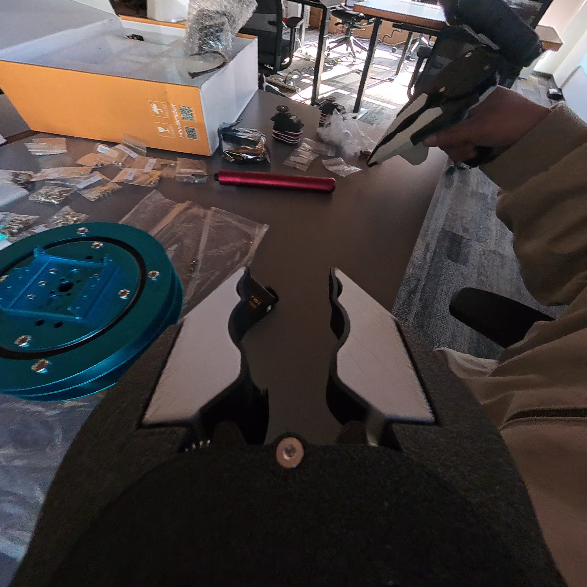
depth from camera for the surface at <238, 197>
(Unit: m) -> 0.335m
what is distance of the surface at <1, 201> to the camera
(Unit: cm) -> 28.6cm
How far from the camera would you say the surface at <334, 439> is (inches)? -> 7.3in
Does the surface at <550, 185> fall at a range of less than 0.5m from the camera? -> yes
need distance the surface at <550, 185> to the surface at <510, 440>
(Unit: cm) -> 27.0cm
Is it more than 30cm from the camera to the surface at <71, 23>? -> yes
